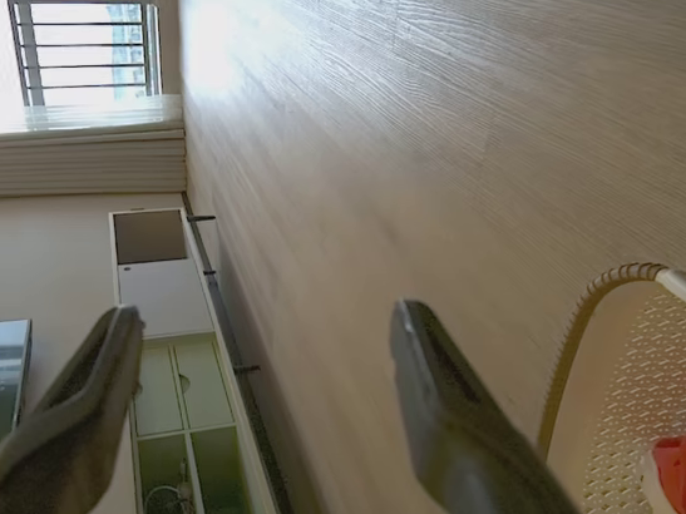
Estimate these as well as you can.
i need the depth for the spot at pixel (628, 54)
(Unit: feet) Around 1.9 feet.
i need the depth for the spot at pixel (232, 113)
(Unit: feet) Around 7.2 feet.
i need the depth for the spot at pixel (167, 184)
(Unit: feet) Around 11.8 feet.
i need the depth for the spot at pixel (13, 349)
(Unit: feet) Around 7.3 feet.
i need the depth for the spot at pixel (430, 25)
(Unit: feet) Around 2.8 feet.
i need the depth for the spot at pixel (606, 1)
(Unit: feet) Around 1.9 feet.
